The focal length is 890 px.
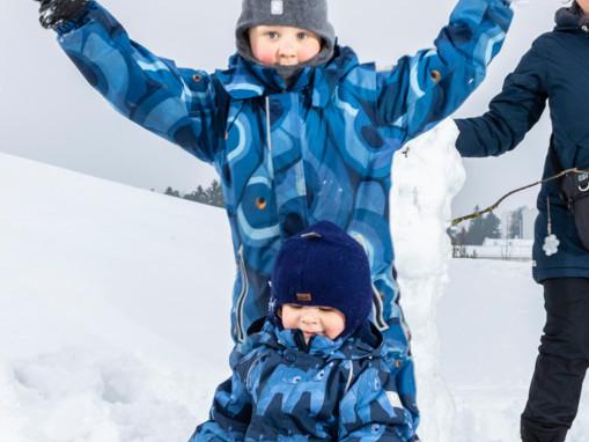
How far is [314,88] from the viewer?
2.69 m

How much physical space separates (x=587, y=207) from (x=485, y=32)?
1.05 m

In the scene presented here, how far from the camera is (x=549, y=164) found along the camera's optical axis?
12.3ft

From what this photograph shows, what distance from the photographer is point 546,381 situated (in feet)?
11.6

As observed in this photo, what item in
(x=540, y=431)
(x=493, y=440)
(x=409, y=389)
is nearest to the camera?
(x=409, y=389)

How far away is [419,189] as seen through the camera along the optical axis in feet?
16.4

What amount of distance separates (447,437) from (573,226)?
131 cm

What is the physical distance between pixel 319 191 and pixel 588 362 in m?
1.55

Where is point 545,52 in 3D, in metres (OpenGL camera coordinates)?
(1.05, 0.70, -3.71)

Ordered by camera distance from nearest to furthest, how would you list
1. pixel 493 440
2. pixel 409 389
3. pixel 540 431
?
pixel 409 389, pixel 540 431, pixel 493 440

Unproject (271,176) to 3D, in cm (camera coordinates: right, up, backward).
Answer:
(-7, 13, -269)

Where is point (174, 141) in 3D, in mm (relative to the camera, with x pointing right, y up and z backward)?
(-363, 238, -2771)

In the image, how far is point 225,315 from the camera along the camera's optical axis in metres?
6.55

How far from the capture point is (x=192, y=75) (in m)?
2.77

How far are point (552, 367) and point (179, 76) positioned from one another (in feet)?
6.23

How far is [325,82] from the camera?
2.70 meters

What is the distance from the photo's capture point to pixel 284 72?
2.67 metres

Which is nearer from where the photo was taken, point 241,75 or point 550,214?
point 241,75

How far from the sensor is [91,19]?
2.60 metres

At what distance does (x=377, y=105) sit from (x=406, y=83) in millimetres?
107

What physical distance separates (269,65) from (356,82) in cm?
27

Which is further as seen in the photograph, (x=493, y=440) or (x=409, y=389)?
(x=493, y=440)
